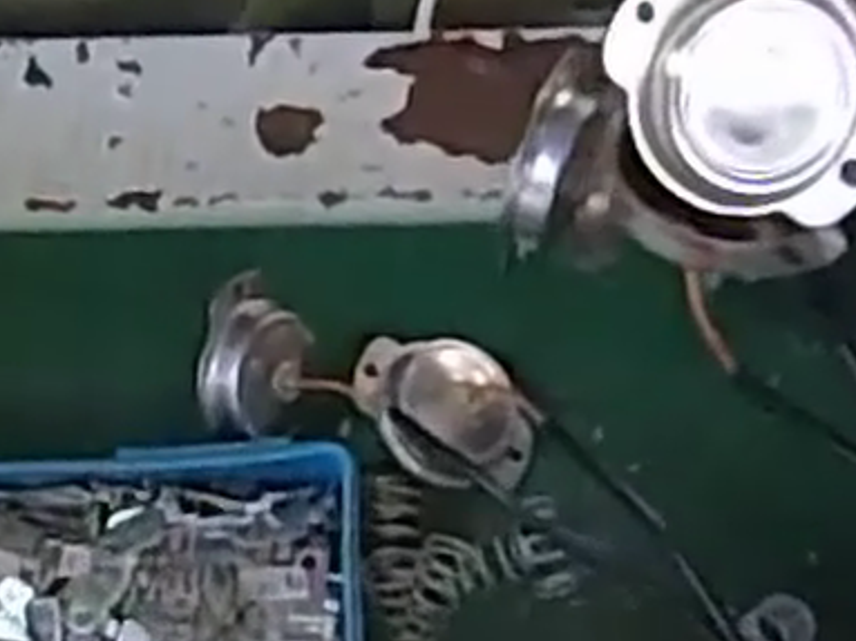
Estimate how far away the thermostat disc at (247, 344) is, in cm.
29.7
